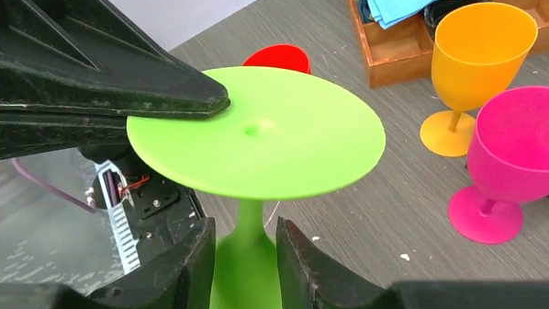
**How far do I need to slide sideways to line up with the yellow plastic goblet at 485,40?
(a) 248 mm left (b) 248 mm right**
(b)

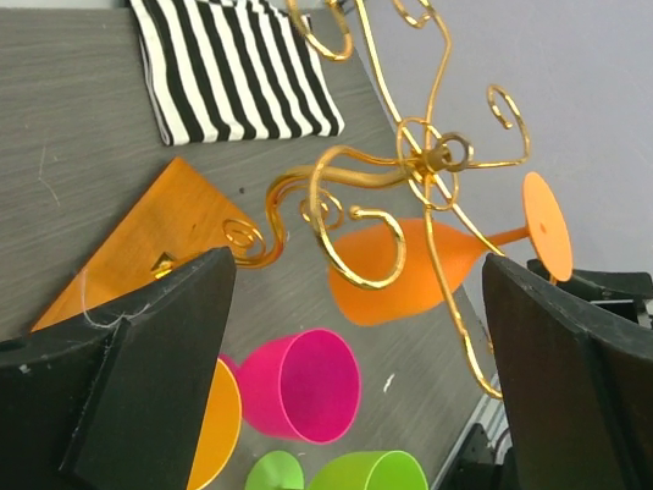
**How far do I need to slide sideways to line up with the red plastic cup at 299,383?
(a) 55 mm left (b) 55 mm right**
(a)

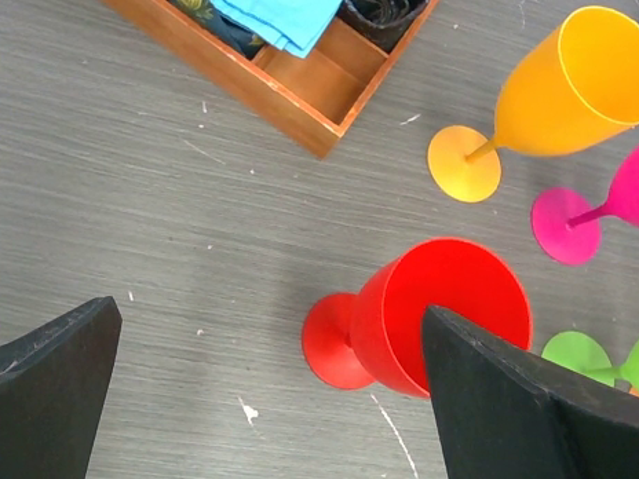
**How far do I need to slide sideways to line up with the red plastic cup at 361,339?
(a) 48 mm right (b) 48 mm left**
(a)

